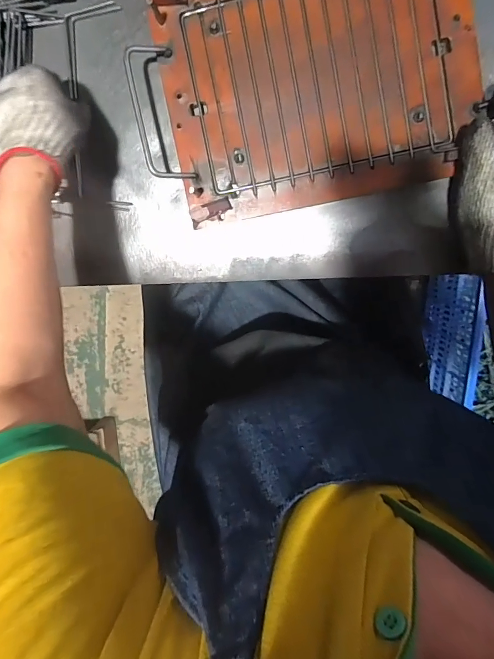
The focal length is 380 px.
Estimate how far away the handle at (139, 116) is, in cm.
38.6
